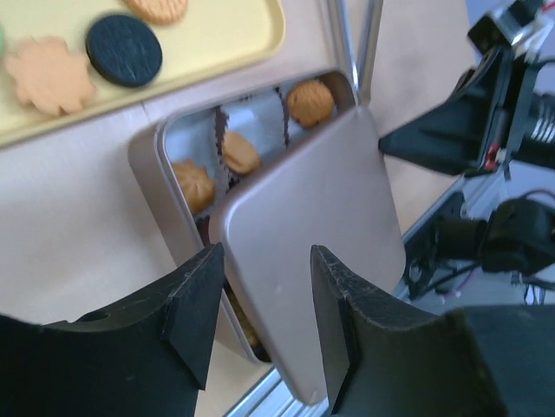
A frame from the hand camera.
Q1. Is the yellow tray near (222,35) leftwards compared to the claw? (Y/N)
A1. Y

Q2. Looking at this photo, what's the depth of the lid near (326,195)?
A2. 24.5 centimetres

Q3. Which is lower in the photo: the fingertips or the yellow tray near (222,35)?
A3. the fingertips

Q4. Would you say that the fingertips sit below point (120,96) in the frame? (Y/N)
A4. Y

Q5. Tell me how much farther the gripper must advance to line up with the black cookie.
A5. 13.3 centimetres

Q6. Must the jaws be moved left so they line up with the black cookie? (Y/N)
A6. Y

